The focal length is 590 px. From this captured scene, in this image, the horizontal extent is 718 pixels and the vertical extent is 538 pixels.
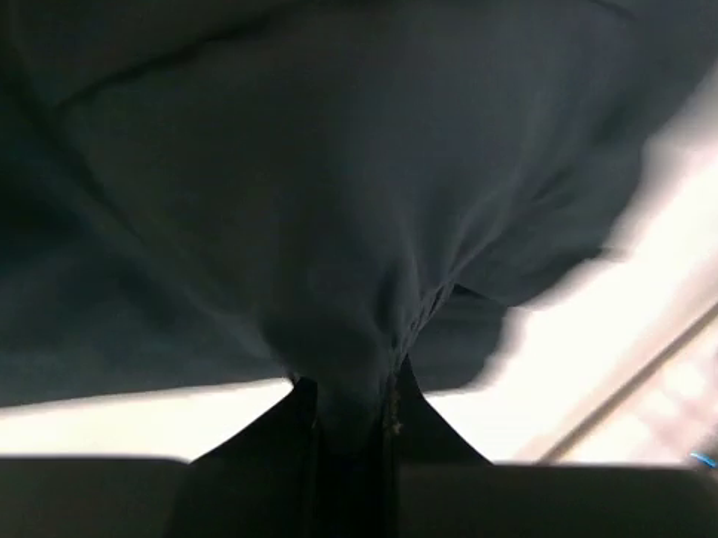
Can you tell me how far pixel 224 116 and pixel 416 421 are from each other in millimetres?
102

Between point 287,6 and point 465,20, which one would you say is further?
point 465,20

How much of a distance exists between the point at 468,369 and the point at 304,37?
21.1 centimetres

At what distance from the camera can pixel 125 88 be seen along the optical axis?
141 mm

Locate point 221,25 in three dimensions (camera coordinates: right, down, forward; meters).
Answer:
(-0.033, -0.059, 0.144)

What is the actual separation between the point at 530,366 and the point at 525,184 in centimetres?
15.3

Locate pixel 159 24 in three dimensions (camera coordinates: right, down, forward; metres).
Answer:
(-0.045, -0.056, 0.137)

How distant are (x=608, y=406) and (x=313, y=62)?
0.42 metres

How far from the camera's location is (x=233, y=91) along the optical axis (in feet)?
0.51

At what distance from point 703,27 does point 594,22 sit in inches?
3.31

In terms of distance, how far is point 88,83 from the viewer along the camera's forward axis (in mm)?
137

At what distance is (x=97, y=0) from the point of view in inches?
5.03

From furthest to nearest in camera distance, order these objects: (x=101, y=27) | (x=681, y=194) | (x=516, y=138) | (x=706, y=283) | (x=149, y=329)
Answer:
(x=706, y=283)
(x=681, y=194)
(x=516, y=138)
(x=149, y=329)
(x=101, y=27)

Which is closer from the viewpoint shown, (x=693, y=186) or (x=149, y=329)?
(x=149, y=329)

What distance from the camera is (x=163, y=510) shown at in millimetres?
34

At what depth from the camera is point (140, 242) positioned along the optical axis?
164 millimetres

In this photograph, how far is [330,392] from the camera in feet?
0.35

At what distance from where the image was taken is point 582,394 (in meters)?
0.43

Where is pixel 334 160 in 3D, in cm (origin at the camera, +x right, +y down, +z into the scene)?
(-0.7, -3.3, 17.8)

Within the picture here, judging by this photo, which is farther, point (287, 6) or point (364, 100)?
point (364, 100)

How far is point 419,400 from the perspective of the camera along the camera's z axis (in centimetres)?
10.3

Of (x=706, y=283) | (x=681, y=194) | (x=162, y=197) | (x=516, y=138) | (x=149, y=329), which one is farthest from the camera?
(x=706, y=283)
